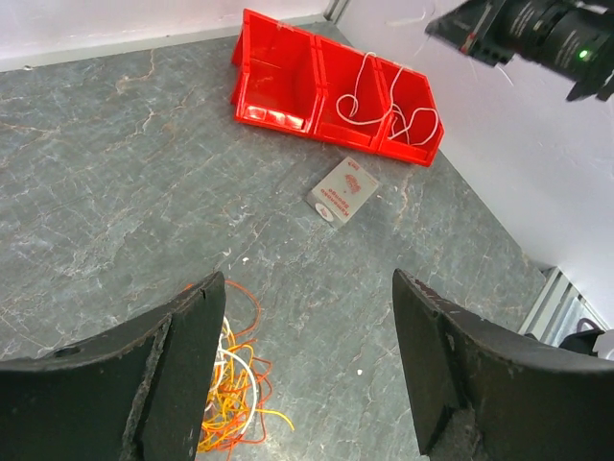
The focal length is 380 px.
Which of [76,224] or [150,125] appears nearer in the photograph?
[76,224]

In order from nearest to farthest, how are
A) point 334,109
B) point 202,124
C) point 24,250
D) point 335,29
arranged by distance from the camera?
point 24,250 → point 202,124 → point 334,109 → point 335,29

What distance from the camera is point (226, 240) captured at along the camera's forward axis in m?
0.48

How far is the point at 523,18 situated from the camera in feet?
1.21

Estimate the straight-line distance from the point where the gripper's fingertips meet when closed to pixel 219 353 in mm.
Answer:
277

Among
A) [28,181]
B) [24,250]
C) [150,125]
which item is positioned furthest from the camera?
[150,125]

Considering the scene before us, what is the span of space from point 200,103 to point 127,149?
13.6 cm

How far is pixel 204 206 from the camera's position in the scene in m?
0.48

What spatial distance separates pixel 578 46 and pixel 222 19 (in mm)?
549

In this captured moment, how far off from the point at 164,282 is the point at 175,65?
13.47 inches

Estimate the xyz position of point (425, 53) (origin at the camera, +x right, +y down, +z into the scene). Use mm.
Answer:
(228, -361, 758)

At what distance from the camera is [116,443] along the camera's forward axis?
2.68 inches

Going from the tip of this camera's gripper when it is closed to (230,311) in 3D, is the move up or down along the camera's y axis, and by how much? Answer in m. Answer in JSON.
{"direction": "down", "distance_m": 0.074}

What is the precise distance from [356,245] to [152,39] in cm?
44.1

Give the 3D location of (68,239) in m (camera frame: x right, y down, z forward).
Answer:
(-0.261, 0.009, 0.397)

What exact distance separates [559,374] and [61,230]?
0.46 m

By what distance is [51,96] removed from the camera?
45.9 cm

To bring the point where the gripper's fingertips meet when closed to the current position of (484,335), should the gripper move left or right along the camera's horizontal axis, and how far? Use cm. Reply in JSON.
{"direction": "right", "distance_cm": 4.1}

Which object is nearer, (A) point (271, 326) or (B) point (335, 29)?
(A) point (271, 326)

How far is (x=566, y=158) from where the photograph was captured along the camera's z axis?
66.5cm

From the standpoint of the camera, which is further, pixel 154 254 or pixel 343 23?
pixel 343 23

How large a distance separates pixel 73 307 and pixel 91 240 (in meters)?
0.07

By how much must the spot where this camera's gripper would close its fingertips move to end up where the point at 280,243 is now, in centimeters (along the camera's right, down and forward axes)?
(-4.1, -0.3, 36.0)

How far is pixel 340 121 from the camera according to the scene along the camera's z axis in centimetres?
66.5

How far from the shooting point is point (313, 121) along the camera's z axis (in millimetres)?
572

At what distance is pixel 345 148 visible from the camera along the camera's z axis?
0.65m

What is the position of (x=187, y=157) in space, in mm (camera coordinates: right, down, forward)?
(-169, -99, 504)
